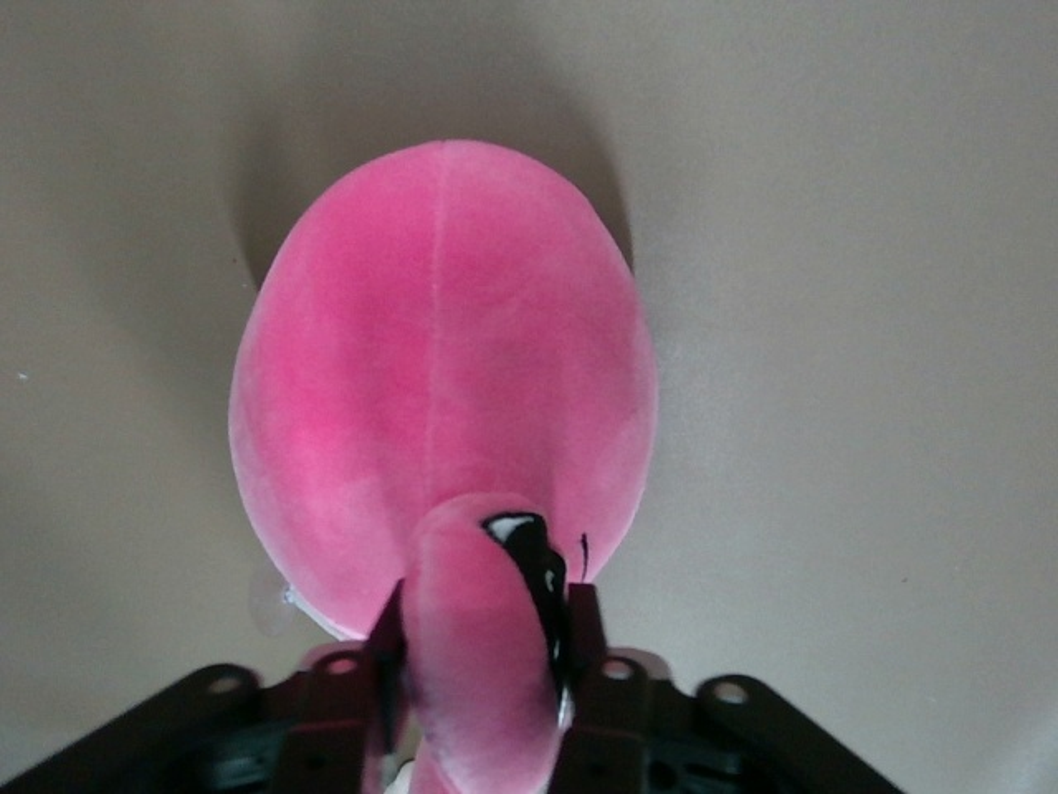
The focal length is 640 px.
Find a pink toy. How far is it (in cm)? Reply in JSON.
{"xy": [447, 384], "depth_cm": 15.7}
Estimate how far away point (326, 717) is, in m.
0.10
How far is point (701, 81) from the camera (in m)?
0.20
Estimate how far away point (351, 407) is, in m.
0.16
